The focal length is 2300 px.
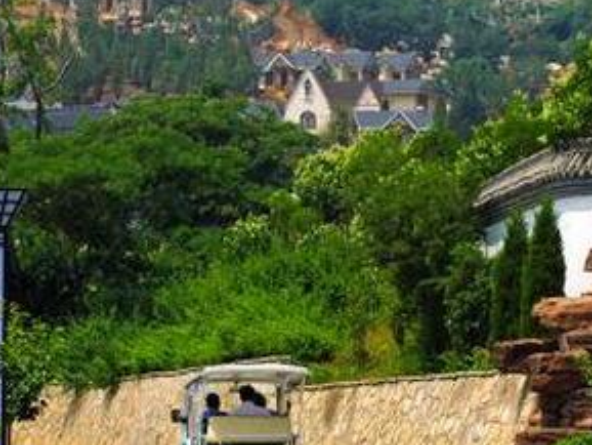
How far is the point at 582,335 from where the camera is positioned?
1507 inches

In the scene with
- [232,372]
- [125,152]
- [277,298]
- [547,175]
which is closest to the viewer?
[232,372]

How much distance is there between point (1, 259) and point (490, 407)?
1235 centimetres

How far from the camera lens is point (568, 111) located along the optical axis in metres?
47.4

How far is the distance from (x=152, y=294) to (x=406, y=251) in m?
19.3

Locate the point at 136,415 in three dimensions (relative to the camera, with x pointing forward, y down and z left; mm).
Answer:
(60916, 5113, 4242)

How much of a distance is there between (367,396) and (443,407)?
4.18 m

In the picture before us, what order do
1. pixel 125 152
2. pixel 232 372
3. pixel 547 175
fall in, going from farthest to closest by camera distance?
pixel 125 152
pixel 547 175
pixel 232 372

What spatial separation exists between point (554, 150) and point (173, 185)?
3185 centimetres

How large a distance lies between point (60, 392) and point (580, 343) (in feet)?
103

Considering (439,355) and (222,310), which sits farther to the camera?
(222,310)

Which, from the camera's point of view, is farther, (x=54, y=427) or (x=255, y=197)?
(x=255, y=197)

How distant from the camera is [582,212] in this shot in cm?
4595

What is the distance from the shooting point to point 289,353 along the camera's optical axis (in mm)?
56839

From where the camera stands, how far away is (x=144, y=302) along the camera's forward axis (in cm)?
6993

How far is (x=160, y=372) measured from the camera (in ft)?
197

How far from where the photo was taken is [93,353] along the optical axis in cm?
6369

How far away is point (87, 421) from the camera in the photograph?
6491cm

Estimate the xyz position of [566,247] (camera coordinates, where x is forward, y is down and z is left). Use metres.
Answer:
(46.01, 0.49, -5.40)

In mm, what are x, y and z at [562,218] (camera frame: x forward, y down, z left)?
(46347, -83, -5358)

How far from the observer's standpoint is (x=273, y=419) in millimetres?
35266

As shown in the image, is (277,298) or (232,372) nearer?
(232,372)

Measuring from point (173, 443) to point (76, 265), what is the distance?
1488 cm
